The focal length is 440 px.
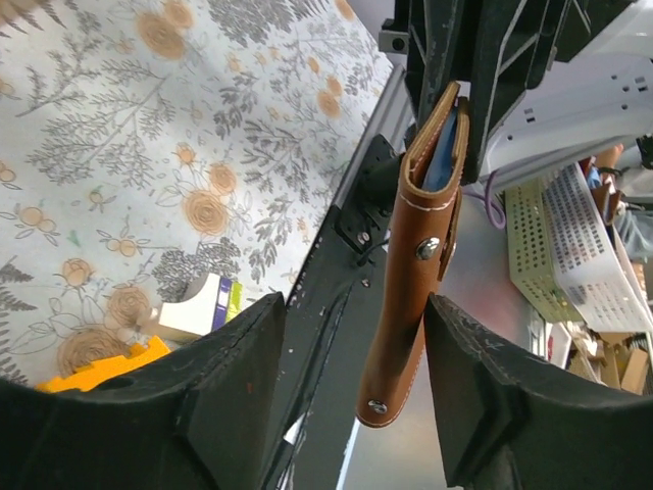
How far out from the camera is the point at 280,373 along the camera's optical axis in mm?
393

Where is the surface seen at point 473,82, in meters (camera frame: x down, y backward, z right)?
(-0.057, -0.150, 0.052)

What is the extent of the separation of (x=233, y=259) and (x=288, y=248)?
0.067 meters

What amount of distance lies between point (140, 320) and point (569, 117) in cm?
42.6

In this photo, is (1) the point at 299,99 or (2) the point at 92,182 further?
(1) the point at 299,99

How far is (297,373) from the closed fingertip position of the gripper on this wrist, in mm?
278

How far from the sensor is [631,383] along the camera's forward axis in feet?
10.239

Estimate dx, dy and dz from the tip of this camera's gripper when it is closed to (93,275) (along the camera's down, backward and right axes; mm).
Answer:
(0, -164, -169)

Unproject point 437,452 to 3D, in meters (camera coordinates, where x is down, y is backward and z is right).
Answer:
(0.248, -0.510, 0.133)

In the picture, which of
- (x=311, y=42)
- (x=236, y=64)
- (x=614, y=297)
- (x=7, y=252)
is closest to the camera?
(x=7, y=252)

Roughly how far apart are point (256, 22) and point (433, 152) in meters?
0.474

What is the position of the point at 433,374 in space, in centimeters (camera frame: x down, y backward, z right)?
(4.0, -13.3, 3.3)

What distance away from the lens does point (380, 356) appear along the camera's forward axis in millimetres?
147

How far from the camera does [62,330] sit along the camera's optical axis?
0.290 m

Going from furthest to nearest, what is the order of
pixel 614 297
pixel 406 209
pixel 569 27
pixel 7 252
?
pixel 614 297, pixel 7 252, pixel 569 27, pixel 406 209

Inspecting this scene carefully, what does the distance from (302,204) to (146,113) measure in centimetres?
17.3

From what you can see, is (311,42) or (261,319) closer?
(261,319)

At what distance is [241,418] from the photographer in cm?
9.9

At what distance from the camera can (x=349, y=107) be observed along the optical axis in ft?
1.992

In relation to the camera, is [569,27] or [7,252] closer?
[569,27]

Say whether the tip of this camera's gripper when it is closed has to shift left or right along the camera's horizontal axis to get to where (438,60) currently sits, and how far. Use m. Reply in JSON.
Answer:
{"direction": "right", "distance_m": 0.028}

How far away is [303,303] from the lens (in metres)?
0.437

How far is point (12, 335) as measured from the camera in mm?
272

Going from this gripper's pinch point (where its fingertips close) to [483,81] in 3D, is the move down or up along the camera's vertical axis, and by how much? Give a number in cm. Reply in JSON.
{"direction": "up", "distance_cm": 7.8}

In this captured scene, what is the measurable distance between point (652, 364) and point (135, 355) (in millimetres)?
4260

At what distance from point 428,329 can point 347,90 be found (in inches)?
21.15

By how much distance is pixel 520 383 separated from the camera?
2.78 inches
